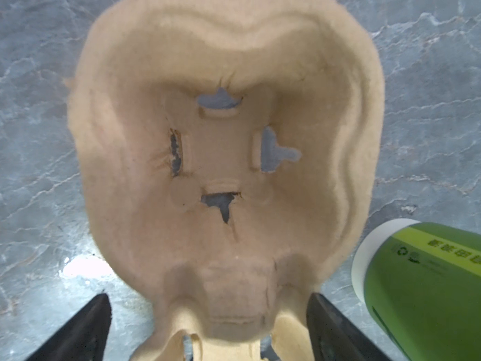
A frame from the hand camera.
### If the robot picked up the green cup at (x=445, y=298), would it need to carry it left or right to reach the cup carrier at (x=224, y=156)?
Left

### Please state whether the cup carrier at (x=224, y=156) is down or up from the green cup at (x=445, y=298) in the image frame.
Up

